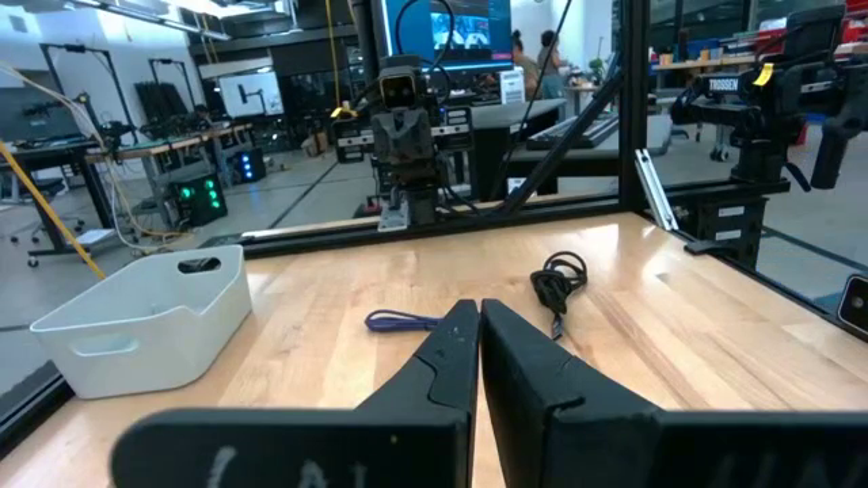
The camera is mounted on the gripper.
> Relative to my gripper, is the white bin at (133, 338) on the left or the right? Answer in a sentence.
Horizontally, the white bin at (133, 338) is offset from the gripper to the left.
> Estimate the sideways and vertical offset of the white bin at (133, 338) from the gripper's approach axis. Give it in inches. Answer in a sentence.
Aligning the claw with the white bin at (133, 338) in the gripper frame takes 11.2 in to the left and 6.1 in down.
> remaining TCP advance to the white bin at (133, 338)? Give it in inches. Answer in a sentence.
In the gripper's forward direction, the gap from the tips to the white bin at (133, 338) measures 9.6 in.
